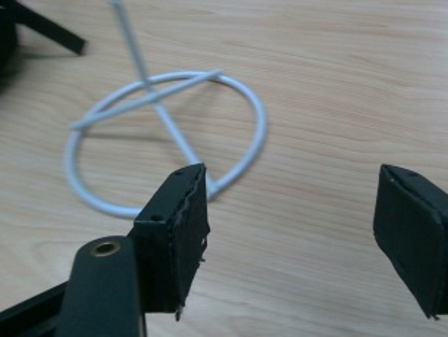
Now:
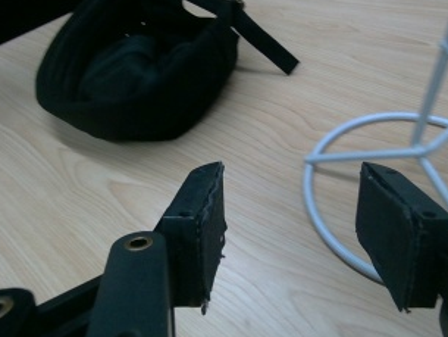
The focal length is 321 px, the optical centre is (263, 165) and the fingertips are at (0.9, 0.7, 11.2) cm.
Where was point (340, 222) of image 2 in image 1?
[98, 176]
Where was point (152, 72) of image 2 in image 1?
out of view
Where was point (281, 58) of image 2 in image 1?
[66, 39]
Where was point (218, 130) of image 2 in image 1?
out of view
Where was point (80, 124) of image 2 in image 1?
out of view
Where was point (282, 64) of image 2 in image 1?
[71, 45]
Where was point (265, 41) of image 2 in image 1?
[44, 25]
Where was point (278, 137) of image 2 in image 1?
[56, 114]
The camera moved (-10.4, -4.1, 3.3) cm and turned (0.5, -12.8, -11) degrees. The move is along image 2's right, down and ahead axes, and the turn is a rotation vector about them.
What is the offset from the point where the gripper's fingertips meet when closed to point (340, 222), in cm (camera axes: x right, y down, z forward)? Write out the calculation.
Match in image 1: (98, 176)
Lens distortion: small
With the camera's turn undone = (98, 176) rotated by (-0.5, 12.8, 11) degrees = (181, 155)
Shift in x = 181 - 340 = -159 px
Pixels from centre = 181 - 263 = -82 px
Depth = (focal length * move right - pixels from centre * move ahead) / shift = (321 * (-10.4) - (-82) * 3.3) / (-159) = (-3338.4 - (-270.6)) / (-159) = -3067.8 / (-159) = 19.3 cm
Right of the camera = (x - centre x) * depth / focal length = (340 - 263) * 19.3 / 321 = 4.6 cm
Down from the camera = (y - centre y) * depth / focal length = (222 - 165) * 19.3 / 321 = 3.4 cm
From the fingertips = (right, down, depth) - fingertips = (4.6, 3.4, 19.3) - (0.9, 0.7, 11.2) = (3.7, 2.7, 8.1) cm
Between the fingers? no
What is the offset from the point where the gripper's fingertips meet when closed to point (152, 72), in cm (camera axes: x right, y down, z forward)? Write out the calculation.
Match in image 1: out of view, so can't triangulate
Estimated depth: about 27.6 cm
Right of the camera: about -9.7 cm
Down from the camera: about -8.1 cm
From the fingertips = (right, down, depth) - fingertips = (-9.7, -8.1, 27.6) - (0.9, 0.7, 11.2) = (-10.6, -8.8, 16.4) cm
Between the fingers? no
